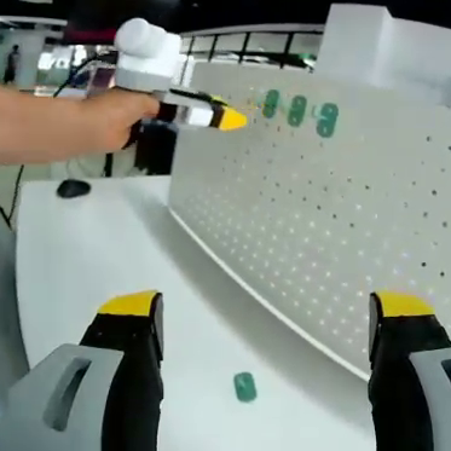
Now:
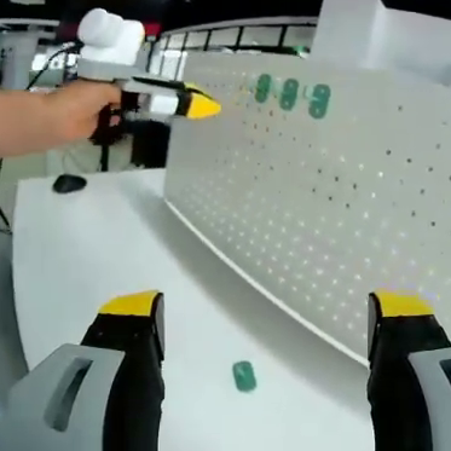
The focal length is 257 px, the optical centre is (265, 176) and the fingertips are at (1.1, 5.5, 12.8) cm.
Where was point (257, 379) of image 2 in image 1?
[257, 390]
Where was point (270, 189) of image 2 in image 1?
[275, 204]
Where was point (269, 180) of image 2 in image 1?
[274, 196]
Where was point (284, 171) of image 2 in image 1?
[290, 187]
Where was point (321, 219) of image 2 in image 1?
[325, 236]
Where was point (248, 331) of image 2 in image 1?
[250, 345]
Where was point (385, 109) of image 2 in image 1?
[390, 128]
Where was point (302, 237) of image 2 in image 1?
[306, 253]
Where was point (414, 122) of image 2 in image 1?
[417, 143]
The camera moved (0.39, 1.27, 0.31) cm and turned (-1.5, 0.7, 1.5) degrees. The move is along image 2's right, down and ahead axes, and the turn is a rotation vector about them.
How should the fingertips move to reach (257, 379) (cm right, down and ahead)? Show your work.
Same point in image 1: (257, 390)
Lens distortion: too large to triangulate
Depth by eye ≈ 23.9 cm
Right of the camera ≈ -1.0 cm
Down from the camera ≈ 24.6 cm
From the fingertips = (right, down, depth) − fingertips = (-1.0, 24.6, 23.9) − (1.1, 5.5, 12.8) = (-2.1, 19.1, 11.1) cm
Between the fingers? no
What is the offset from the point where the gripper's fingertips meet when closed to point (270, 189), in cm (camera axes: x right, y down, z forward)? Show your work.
Same point in image 1: (275, 204)
Lens distortion: small
Corrected for the turn = (275, 204) rotated by (1.5, -0.7, -1.5) degrees = (272, 197)
Shift in y = 197 − 189 = 8 px, too small to triangulate
Depth by eye ≈ 37.7 cm
Right of the camera = (x − centre x) × depth / focal length = (270 − 265) × 37.7 / 257 = 0.7 cm
Down from the camera = (y − centre y) × depth / focal length = (189 − 176) × 37.7 / 257 = 1.9 cm
From the fingertips = (right, down, depth) − fingertips = (0.7, 1.9, 37.7) − (1.1, 5.5, 12.8) = (-0.4, -3.6, 24.9) cm
Between the fingers? no
